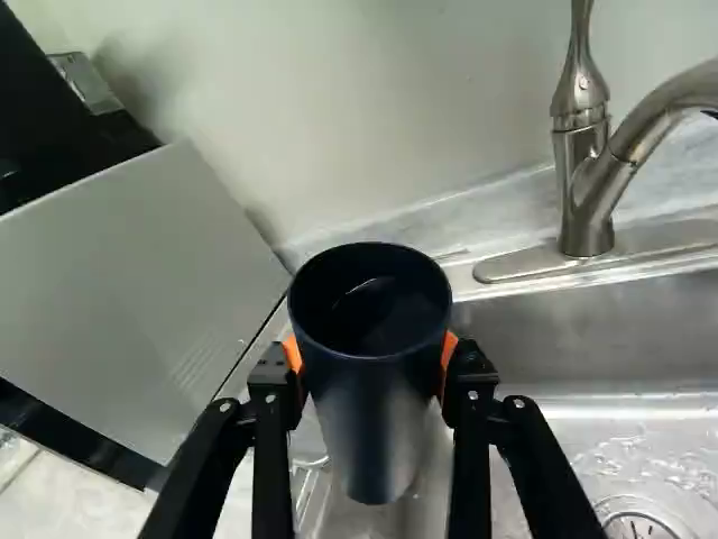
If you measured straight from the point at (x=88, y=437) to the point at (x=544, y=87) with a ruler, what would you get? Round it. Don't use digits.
Sixty-four centimetres
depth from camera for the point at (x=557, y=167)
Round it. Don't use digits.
Twenty-eight centimetres
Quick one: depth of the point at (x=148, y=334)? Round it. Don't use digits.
Thirty-two centimetres
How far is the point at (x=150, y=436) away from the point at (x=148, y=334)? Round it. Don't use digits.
Twelve centimetres
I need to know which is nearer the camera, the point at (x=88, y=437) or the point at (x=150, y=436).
The point at (x=88, y=437)
